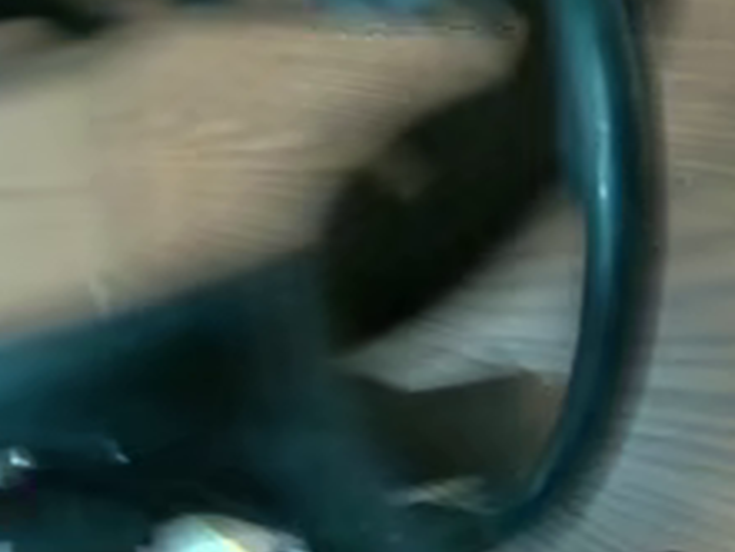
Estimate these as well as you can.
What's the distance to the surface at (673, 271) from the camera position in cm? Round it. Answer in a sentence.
The surface at (673, 271) sits about 31 centimeters away.

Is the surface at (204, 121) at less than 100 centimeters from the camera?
Yes.

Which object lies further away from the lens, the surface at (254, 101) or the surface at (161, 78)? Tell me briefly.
The surface at (161, 78), by depth.

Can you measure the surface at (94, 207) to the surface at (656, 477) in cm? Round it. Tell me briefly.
Estimated: 59 centimeters.

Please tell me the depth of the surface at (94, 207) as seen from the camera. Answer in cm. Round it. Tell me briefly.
Looks like 83 centimeters.

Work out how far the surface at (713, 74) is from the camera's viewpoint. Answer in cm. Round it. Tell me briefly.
About 29 centimeters.

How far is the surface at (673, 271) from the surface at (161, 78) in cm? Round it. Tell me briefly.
Roughly 45 centimeters in a straight line.

